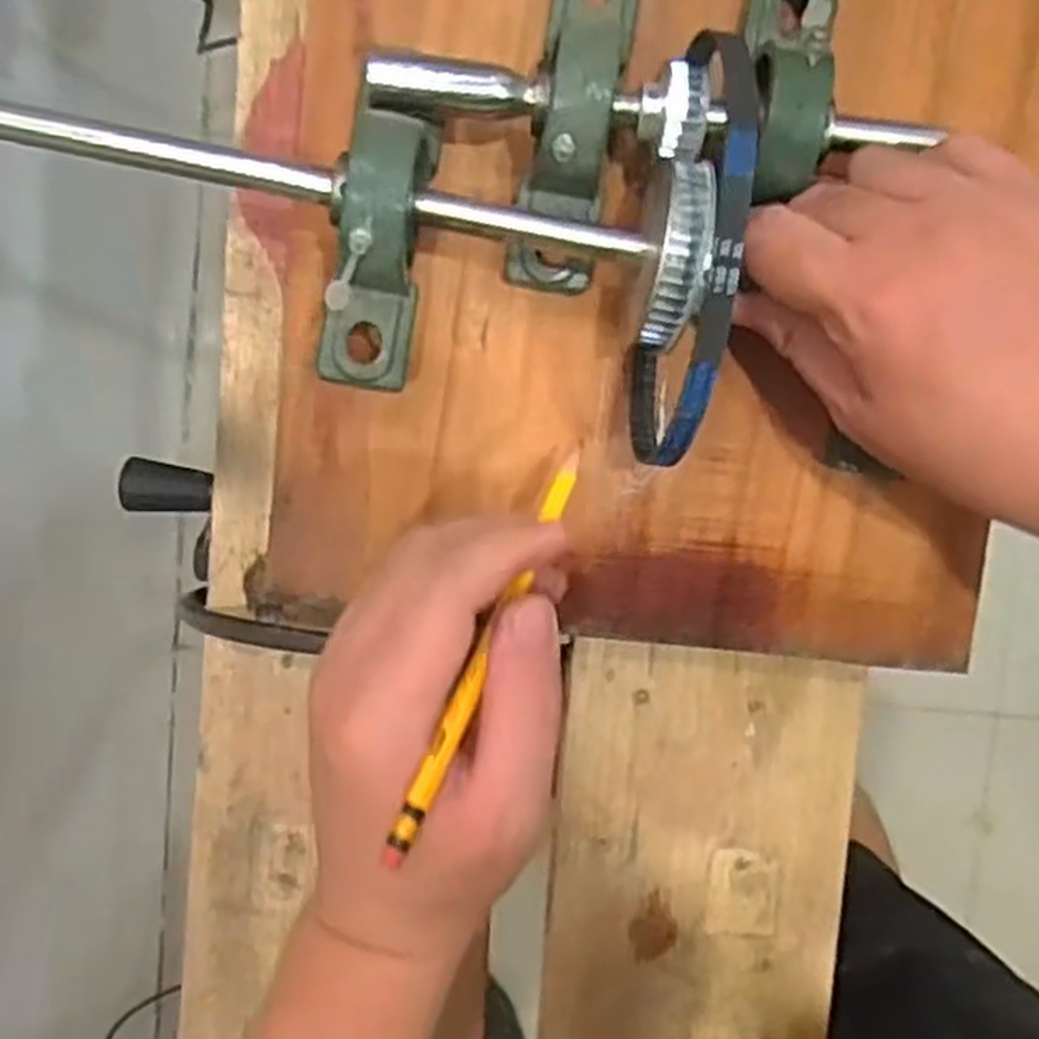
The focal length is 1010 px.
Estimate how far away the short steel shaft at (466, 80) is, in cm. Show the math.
Opposite edges: (362, 76), (546, 103)
Actual size ≈ 6.5 cm
Size in the image = √((546 - 362)² + (103 - 76)²) = 186 px
Depth = focal length × actual size / size in the image = 1010 × 6.5 / 186 = 35.3 cm
